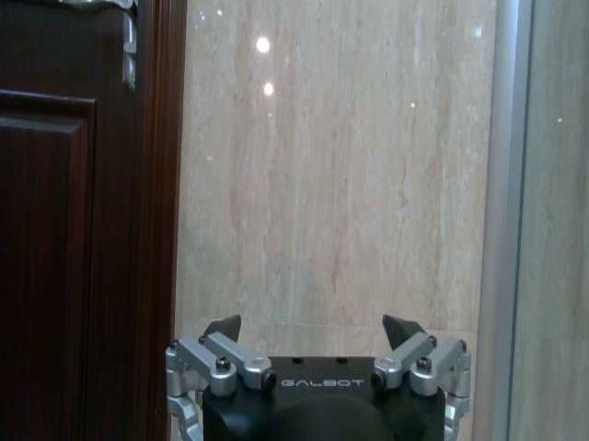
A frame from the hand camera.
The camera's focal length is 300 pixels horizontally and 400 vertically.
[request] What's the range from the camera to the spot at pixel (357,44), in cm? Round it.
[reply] 47 centimetres
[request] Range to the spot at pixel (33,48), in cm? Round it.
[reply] 53 centimetres
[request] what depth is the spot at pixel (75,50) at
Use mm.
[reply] 531 millimetres
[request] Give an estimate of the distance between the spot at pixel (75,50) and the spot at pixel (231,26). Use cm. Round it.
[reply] 31 centimetres
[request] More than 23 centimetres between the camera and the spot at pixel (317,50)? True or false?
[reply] true
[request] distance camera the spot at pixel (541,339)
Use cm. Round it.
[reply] 49 centimetres
